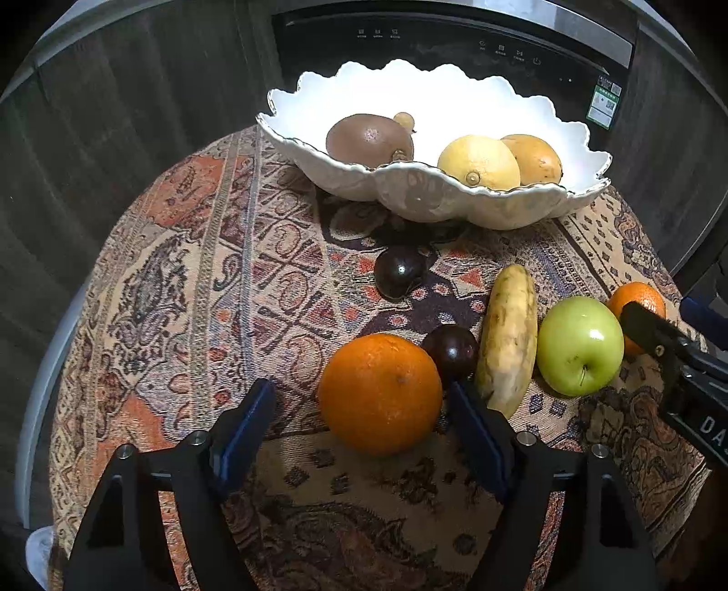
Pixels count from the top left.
Q1. Let me know the depth of point (523, 322). Answer in millimeters.
A1. 110 mm.

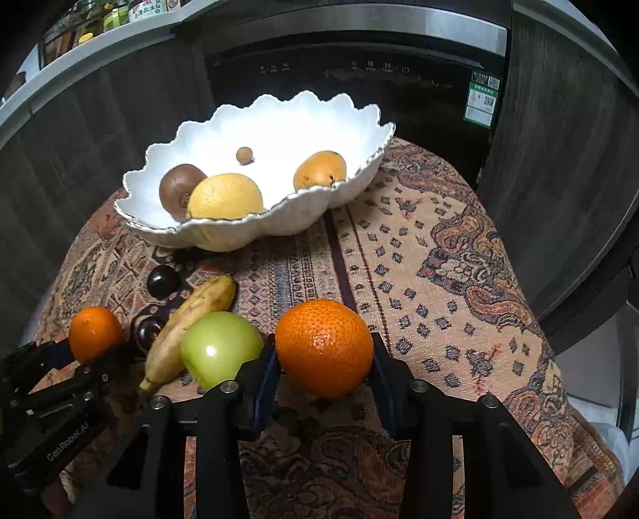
Q2. Let me know the depth of point (126, 214). Answer in millimeters.
A2. 158 mm.

